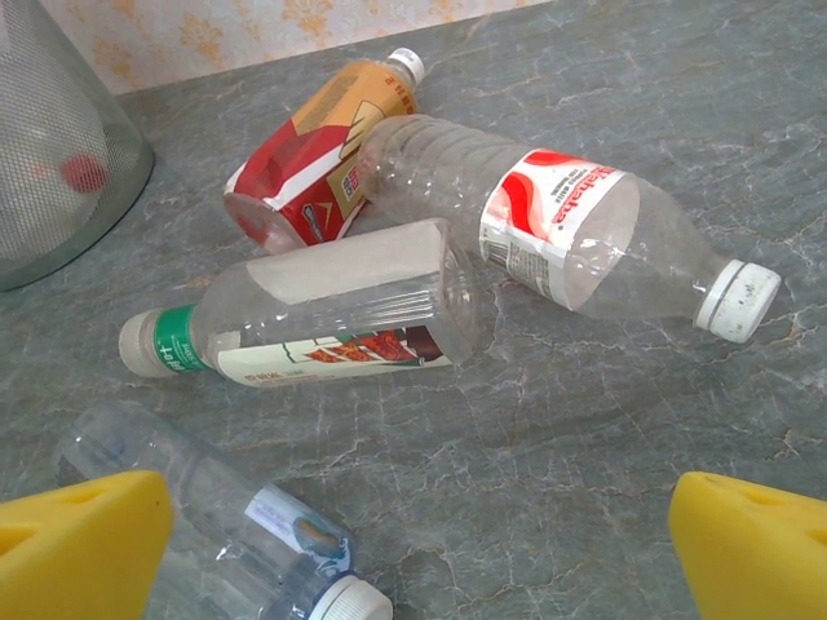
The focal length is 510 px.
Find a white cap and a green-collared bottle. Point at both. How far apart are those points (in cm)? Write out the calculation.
White cap: pixel (739, 297), depth ≈ 19.2 cm
Green-collared bottle: pixel (383, 300), depth ≈ 21.8 cm
Gap across the image ≈ 13.9 cm
Depth gap = 21.8 - 19.2 = 2.6 cm
Distance = √(gap across the image² + depth gap²) = √(13.9² + 2.6²) = 14.1 cm
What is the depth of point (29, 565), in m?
0.062
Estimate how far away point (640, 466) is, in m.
0.208
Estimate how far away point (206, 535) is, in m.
0.195
